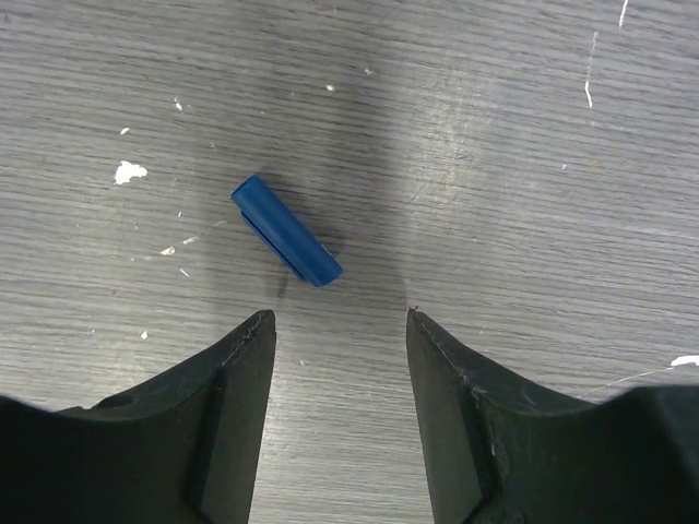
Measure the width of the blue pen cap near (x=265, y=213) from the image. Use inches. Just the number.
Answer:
0.5
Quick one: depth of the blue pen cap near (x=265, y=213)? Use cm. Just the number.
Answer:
13.2
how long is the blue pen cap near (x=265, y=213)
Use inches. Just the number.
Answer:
1.7
